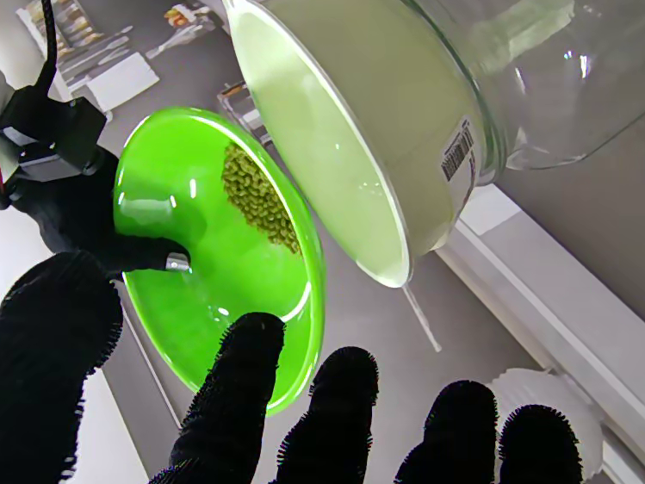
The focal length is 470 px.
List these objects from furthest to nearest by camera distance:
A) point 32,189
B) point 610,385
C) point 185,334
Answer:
point 610,385 → point 185,334 → point 32,189

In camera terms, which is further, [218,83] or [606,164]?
[218,83]

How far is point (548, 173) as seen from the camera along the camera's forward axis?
0.453 metres

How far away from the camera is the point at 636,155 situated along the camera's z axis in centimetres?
34.0

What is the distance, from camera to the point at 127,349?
495mm

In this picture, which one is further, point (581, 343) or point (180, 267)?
point (581, 343)

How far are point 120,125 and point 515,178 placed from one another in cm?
50.2

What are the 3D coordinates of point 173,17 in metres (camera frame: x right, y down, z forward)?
(-0.230, -0.344, 0.720)

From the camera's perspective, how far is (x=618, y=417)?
437 millimetres

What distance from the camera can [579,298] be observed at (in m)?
0.489

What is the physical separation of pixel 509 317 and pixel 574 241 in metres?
0.098

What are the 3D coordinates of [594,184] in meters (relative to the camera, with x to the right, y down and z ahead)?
(0.216, -0.045, 0.402)

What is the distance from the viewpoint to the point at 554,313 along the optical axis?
48.5cm

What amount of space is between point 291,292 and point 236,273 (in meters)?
0.049

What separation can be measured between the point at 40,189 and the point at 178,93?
1.370ft

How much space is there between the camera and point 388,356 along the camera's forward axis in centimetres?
48.0

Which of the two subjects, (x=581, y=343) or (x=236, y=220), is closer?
(x=236, y=220)

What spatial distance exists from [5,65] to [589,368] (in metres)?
0.879

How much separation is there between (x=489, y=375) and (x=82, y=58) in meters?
0.704

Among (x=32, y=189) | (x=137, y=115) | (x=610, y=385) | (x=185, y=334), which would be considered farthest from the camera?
(x=137, y=115)

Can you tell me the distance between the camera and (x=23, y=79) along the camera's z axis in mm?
686

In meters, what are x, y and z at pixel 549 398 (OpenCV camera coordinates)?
(0.207, 0.144, 0.447)

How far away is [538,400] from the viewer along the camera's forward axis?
448mm
